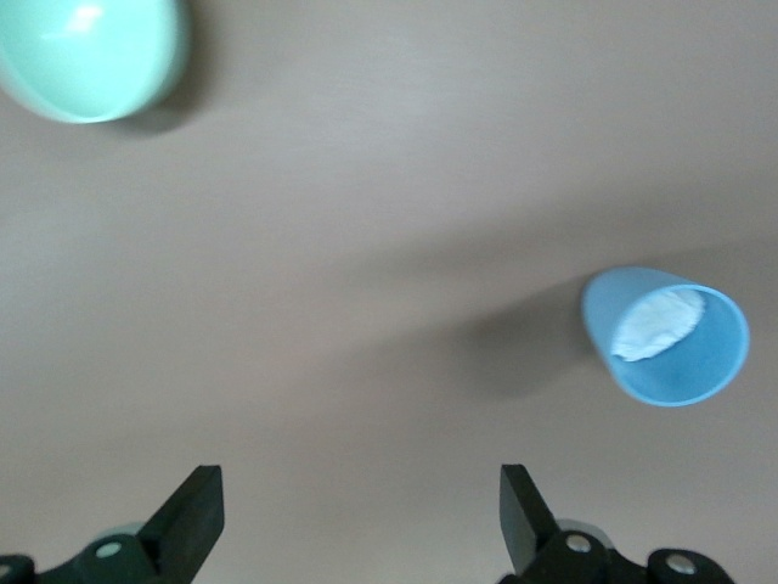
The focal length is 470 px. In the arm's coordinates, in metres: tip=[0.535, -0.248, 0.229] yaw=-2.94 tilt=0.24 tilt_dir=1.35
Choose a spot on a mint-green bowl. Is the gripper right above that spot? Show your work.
Mint-green bowl: at (82, 61)
Where the gripper would land: (408, 286)
Error right in the picture ≈ -0.241 m
Error up in the picture ≈ 0.174 m
Picture right, in the arm's axes = (cos(yaw), sin(yaw)) = (cos(-2.94), sin(-2.94)) = (-0.980, -0.200)
Picture up, in the arm's axes = (-sin(yaw), cos(yaw)) = (0.200, -0.980)
Move = error right · picture right + error up · picture up = -0.241 · (-0.980, -0.200) + 0.174 · (0.200, -0.980) = (0.271, -0.122) m
Goal = tip + move = (0.535, -0.248) + (0.271, -0.122) = (0.806, -0.370) m
Length of the move = √(0.271² + (-0.122)²) = 0.297 m
Lined up (within 0.02 m)? 0.297 ≥ 0.02, so no
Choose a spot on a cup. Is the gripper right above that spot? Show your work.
Cup: at (693, 370)
Where the gripper would land: (408, 286)
Error right in the picture ≈ 0.191 m
Error up in the picture ≈ -0.032 m
Picture right, in the arm's axes = (cos(yaw), sin(yaw)) = (cos(-2.94), sin(-2.94)) = (-0.980, -0.200)
Picture up, in the arm's axes = (-sin(yaw), cos(yaw)) = (0.200, -0.980)
Move = error right · picture right + error up · picture up = 0.191 · (-0.980, -0.200) + (-0.032) · (0.200, -0.980) = (-0.194, -0.007) m
Goal = tip + move = (0.535, -0.248) + (-0.194, -0.007) = (0.341, -0.255) m
Length of the move = √((-0.194)² + (-0.007)²) = 0.194 m
Lined up (within 0.02 m)? 0.194 ≥ 0.02, so no
